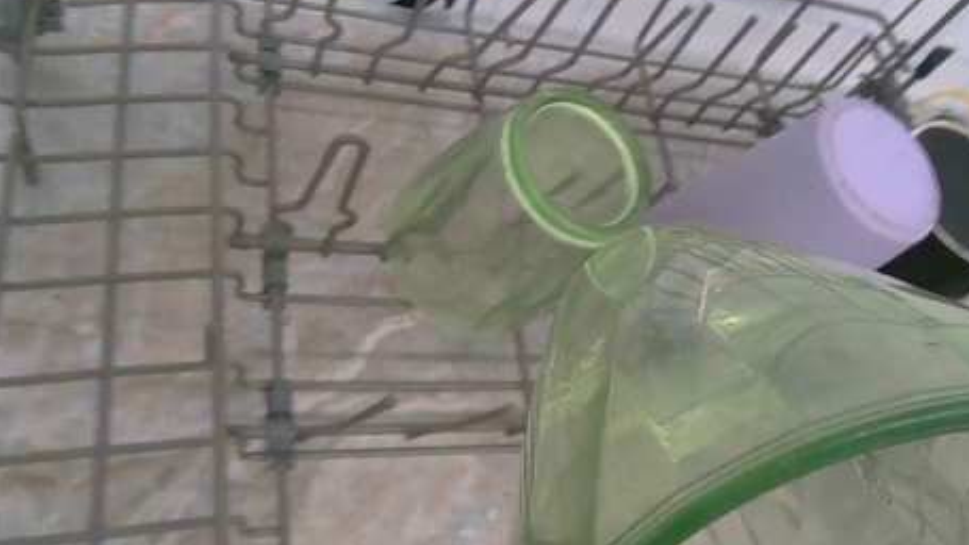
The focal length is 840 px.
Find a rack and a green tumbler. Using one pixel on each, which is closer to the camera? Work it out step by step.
Rack: pixel (92, 222), depth ≈ 37.3 cm
Green tumbler: pixel (505, 213), depth ≈ 30.1 cm
Comparison: 30.1 < 37.3
Closer to the camera: green tumbler
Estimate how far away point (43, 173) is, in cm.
37.4
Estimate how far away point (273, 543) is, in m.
0.336
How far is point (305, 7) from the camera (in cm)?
46.8
